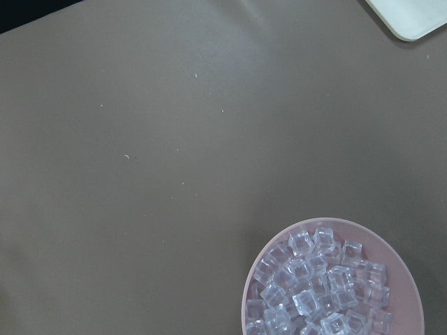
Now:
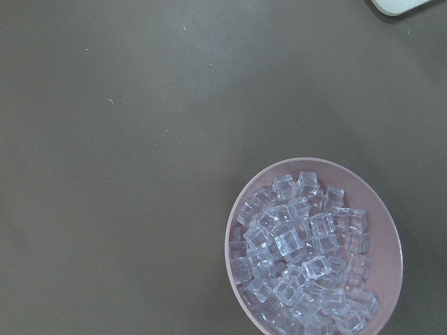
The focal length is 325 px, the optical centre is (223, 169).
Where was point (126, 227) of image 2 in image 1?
[146, 285]
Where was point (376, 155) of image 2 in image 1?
[395, 193]
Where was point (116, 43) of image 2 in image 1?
[130, 96]
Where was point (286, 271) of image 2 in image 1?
[304, 331]
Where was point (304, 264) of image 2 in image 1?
[322, 322]
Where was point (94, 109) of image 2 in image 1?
[111, 165]
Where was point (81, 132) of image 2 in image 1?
[100, 190]
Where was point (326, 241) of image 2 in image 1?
[344, 295]
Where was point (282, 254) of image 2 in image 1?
[300, 312]
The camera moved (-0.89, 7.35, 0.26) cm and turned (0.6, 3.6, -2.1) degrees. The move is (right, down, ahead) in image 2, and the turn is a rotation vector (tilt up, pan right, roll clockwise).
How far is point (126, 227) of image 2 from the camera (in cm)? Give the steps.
Match in image 1: (146, 285)
Lens distortion: small
Without the rotation = (146, 285) rotated by (-0.6, -3.6, 2.1) degrees = (119, 288)
Shift in y = 288 − 227 = 61 px
Pixels from centre = 288 − 169 = 119 px
Depth = (focal length × move down − pixels from centre × move ahead) / shift = (325 × 7.35 − 119 × 0.26) / 61 = (2388.75 − 30.94) / 61 = 2357.81 / 61 = 38.7 cm
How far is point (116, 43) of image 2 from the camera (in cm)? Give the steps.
Match in image 1: (130, 96)
Lens distortion: small
Without the rotation = (130, 96) rotated by (-0.6, -3.6, 2.1) degrees = (110, 94)
Shift in y = 94 − 43 = 51 px
Pixels from centre = 94 − 169 = -75 px
Depth = (focal length × move down − pixels from centre × move ahead) / shift = (325 × 7.35 − (-75) × 0.26) / 51 = (2388.75 − (-19.5)) / 51 = 2408.25 / 51 = 47.2 cm
